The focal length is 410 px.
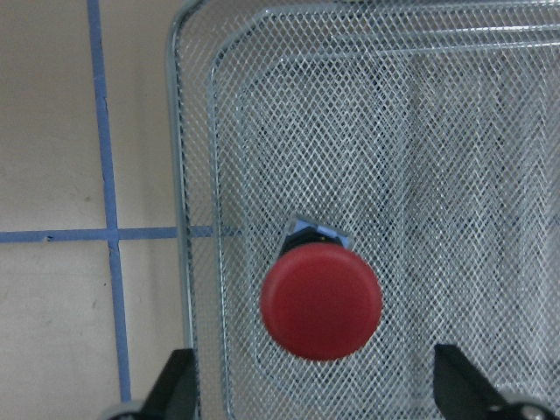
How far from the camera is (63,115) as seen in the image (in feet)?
1.147

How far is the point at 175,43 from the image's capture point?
0.599 feet

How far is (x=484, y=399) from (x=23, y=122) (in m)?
0.390

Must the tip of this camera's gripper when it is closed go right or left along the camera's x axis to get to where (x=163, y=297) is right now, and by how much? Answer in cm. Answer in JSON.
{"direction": "left", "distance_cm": 11.8}

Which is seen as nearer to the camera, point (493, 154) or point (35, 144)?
point (493, 154)

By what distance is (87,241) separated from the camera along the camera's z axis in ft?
1.184

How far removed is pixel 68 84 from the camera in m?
0.347

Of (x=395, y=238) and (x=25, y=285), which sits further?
(x=25, y=285)

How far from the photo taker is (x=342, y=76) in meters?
0.301

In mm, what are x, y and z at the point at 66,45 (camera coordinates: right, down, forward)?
(-183, -139, 343)

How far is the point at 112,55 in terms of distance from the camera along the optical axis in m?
0.343

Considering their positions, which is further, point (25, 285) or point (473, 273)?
point (25, 285)

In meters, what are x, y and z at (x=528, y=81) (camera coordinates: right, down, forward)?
(0.181, -0.094, 0.297)

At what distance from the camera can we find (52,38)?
343 mm

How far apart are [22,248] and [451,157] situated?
372 mm

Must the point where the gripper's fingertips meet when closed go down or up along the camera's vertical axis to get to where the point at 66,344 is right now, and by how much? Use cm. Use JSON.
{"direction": "down", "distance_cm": 6.5}

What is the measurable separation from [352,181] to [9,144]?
0.296m

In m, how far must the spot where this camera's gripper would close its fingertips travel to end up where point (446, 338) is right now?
0.205

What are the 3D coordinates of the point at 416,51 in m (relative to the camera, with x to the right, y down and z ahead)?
(0.097, -0.115, 0.295)

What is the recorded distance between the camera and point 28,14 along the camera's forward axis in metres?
0.341

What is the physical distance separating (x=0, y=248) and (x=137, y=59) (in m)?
0.209

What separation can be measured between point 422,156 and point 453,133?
28 mm

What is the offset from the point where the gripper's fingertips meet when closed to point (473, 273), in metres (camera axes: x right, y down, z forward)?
(0.137, -0.008, 0.156)

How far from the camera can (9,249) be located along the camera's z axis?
0.363 metres

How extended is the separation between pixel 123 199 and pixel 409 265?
0.247 metres
